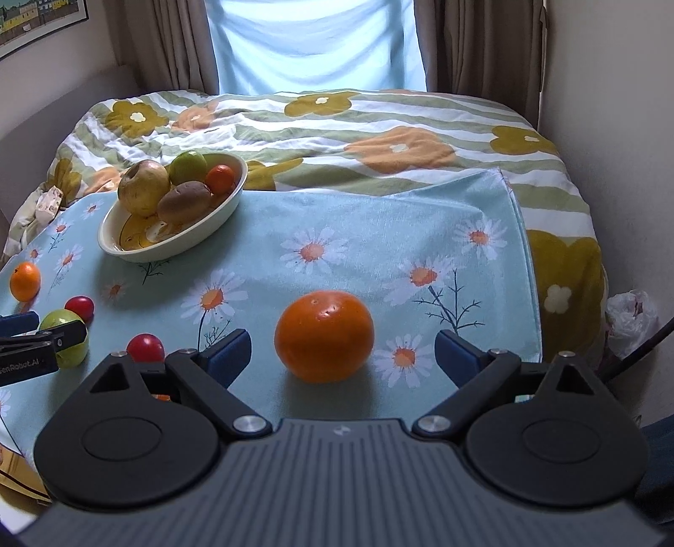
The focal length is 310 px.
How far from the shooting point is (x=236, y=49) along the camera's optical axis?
4.513ft

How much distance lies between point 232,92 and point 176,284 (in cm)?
170.6

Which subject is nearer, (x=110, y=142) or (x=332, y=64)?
(x=110, y=142)

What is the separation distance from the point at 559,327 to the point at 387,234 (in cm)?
36.7

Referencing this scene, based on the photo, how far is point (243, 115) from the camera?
1070 millimetres

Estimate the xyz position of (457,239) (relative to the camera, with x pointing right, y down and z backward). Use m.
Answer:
(0.106, -0.017, -0.271)

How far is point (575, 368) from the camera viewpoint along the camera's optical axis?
6.8 centimetres

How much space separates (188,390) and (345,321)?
0.096 meters

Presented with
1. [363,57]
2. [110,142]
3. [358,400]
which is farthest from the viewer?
[363,57]

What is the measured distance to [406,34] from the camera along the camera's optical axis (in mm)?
1192

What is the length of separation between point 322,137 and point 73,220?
2.261ft

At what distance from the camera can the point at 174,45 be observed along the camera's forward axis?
1212 mm

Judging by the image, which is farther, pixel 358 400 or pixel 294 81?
pixel 294 81

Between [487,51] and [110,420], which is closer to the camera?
[110,420]

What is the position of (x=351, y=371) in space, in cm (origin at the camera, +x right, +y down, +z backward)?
(0.7, 6.4, -17.1)

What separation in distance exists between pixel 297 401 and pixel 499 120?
108.9cm

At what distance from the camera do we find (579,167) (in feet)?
2.555

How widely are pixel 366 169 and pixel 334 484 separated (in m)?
0.702

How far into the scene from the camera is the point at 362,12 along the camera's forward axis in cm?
115.1

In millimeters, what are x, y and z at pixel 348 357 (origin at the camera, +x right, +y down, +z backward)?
(4, 52, -160)

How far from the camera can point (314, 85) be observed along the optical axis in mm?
1452

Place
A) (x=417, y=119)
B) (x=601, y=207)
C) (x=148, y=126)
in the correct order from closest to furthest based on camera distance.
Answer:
1. (x=601, y=207)
2. (x=417, y=119)
3. (x=148, y=126)

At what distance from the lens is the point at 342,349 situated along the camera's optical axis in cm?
15.6
